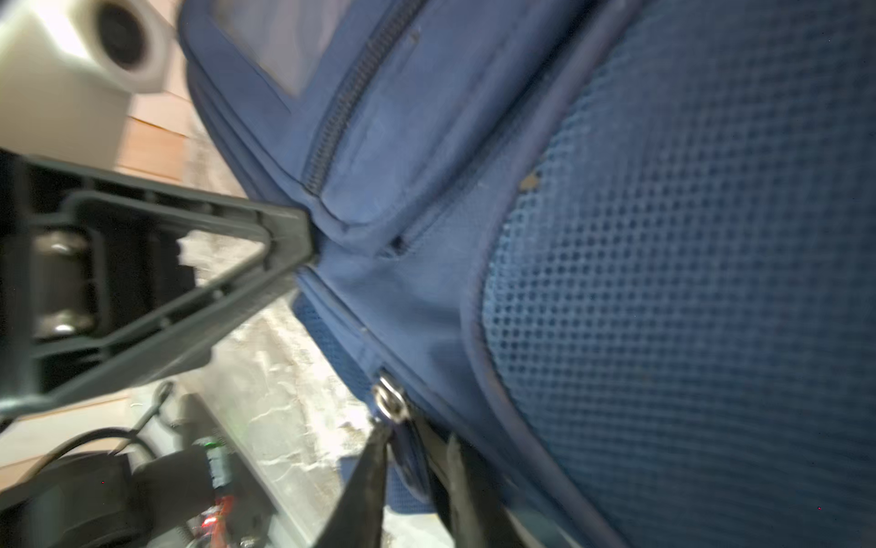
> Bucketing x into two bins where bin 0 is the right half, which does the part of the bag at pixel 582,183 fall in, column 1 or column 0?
column 0
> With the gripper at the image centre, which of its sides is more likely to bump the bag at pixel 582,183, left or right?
right
